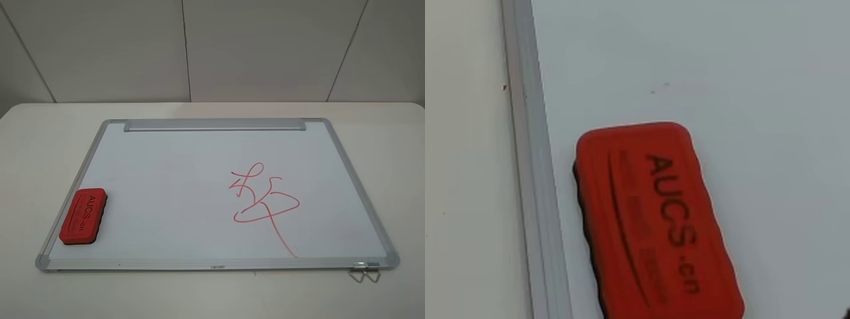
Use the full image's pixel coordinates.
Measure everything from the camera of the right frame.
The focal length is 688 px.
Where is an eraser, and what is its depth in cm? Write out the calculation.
Location: (657, 234)
Edge pixels: (590, 251), (717, 224)
Apparent size = √((717 - 590)² + (251 - 224)²) = 130 px
Physical size ≈ 4.9 cm
Distance from the camera = focal length × physical size / apparent size = 688 × 4.9 / 130 = 25.9 cm
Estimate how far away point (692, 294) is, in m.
0.248
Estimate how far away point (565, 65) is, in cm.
32.5
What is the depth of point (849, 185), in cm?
29.2
